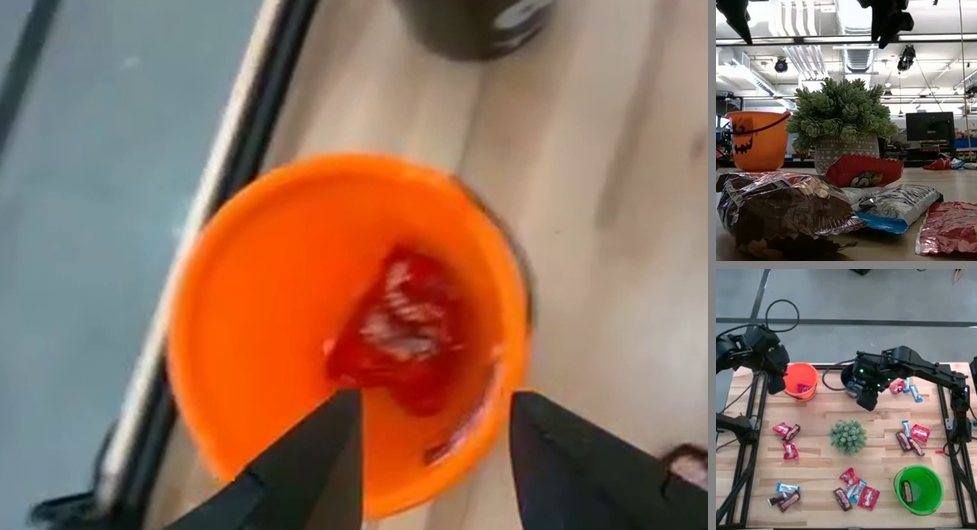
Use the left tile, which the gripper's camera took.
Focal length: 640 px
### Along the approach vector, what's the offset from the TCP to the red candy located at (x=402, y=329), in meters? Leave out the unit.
0.260

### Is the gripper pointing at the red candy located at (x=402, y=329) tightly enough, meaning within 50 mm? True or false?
false

